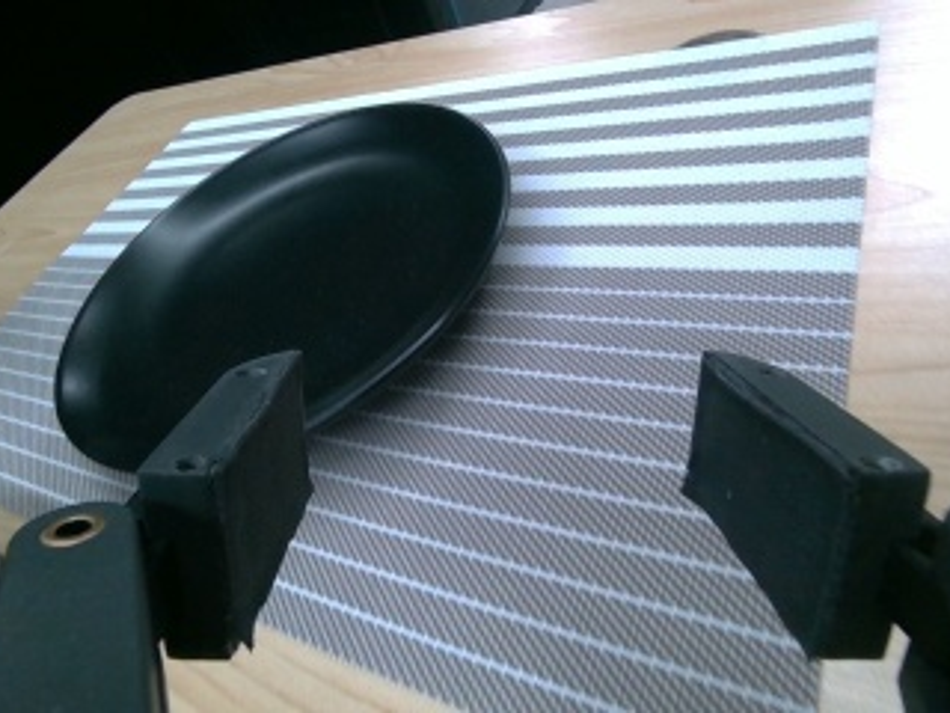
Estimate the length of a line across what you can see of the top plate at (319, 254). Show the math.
Actual size ~ 20.2 cm
Opposite edges: (69, 438), (495, 140)
Size in the image = sqrt((495 - 69)**2 + (438 - 140)**2) = 520 px
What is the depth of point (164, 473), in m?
0.069
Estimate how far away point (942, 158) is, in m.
0.210
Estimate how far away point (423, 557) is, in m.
0.188
